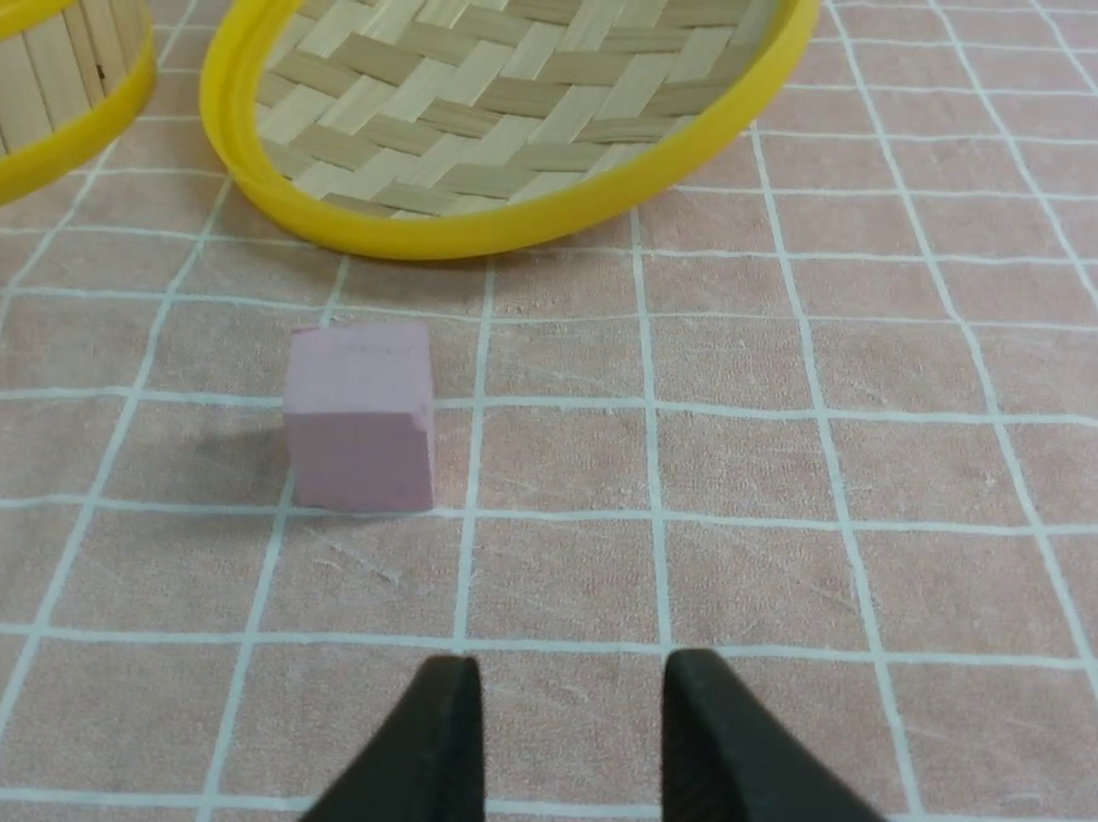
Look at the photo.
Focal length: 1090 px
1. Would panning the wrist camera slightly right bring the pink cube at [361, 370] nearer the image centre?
no
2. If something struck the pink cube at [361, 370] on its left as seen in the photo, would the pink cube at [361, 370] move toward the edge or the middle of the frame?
the middle
